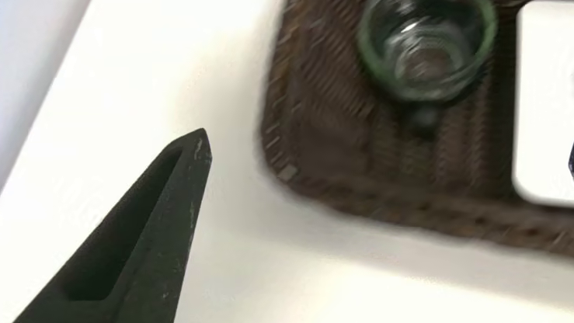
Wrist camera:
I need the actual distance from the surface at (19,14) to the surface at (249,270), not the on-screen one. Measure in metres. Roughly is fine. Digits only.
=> 0.25
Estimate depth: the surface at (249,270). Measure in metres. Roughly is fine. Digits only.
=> 0.33
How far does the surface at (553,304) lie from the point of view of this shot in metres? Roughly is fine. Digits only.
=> 0.27
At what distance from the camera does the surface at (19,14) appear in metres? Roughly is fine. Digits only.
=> 0.39
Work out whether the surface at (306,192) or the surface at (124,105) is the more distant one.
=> surface at (124,105)
